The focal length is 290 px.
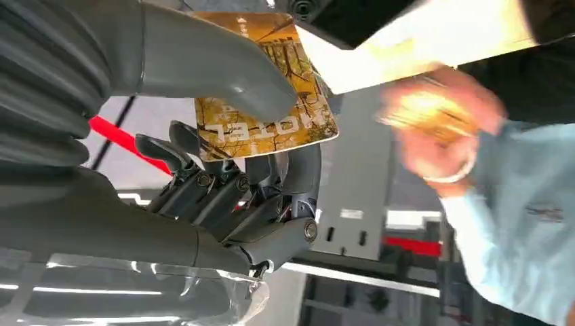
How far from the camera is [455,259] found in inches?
38.79

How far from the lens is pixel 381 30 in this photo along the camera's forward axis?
420mm

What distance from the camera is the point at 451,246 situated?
1012 mm
